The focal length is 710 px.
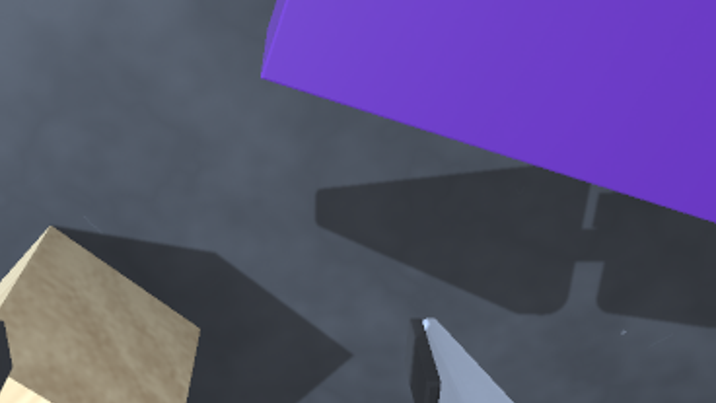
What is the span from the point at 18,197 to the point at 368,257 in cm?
8.6

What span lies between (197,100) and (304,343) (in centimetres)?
7.3

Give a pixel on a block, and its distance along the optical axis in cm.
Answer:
[621,20], 12.1 cm

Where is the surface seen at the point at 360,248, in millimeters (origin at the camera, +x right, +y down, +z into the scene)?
(1, 12, 179)

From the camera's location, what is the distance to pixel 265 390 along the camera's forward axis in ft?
0.651

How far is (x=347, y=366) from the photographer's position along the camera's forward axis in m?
0.197

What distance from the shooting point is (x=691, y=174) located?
0.447ft

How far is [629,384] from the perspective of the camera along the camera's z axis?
0.677 ft

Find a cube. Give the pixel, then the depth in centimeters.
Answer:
(78, 390), 14.2 centimeters

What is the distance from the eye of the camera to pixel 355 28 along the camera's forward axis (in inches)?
4.65

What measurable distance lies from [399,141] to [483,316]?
0.183ft

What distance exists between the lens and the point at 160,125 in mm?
159

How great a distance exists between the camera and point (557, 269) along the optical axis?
186 mm

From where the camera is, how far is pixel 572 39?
0.122 meters

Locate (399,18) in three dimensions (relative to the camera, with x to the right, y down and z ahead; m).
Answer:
(0.007, -0.030, 0.118)
